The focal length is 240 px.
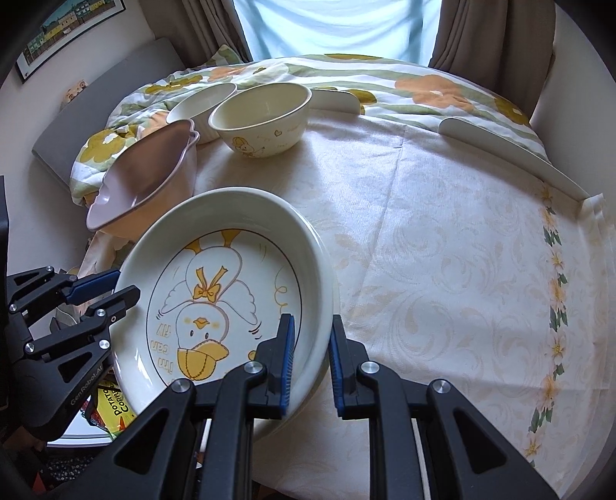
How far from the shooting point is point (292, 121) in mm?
199

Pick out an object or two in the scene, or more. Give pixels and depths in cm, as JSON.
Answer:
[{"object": "white bowl", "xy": [200, 104], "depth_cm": 28.1}, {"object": "floral quilt", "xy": [347, 73], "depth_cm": 66.9}, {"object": "pink square bowl", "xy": [143, 181], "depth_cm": 25.7}, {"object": "yellow duck drawing", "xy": [227, 292], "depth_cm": 15.9}, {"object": "cream duck bowl", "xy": [261, 111], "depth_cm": 24.6}, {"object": "cream patterned tablecloth", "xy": [443, 269], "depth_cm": 16.8}]

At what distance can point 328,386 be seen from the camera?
14.1 cm

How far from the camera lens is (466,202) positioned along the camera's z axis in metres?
0.19

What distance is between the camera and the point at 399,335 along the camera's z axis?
0.15m

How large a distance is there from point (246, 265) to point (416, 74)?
96.2 cm

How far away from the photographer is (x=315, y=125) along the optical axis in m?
0.25

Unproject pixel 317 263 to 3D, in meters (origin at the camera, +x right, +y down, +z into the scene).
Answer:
(0.004, 0.000, 0.122)

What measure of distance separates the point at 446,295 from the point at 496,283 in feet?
0.18

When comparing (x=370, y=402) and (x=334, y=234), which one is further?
(x=334, y=234)

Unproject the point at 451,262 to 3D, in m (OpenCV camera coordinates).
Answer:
(0.116, 0.000, 0.169)

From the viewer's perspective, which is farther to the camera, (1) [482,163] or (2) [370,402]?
(1) [482,163]

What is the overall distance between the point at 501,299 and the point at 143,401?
0.28m

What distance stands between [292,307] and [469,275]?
0.475 feet

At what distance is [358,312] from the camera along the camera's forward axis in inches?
6.40

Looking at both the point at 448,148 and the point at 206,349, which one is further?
the point at 448,148

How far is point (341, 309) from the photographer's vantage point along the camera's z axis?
0.541 ft

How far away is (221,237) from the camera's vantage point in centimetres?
17.5
